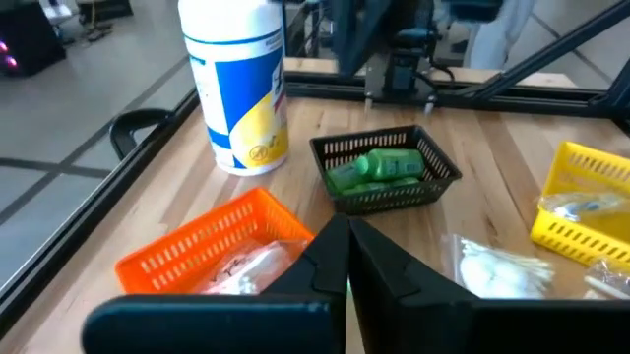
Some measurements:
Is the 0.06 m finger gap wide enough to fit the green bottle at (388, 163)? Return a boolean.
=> true
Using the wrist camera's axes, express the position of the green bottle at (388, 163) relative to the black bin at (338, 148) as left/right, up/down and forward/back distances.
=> 0.058 m right / 0.021 m down / 0.038 m back
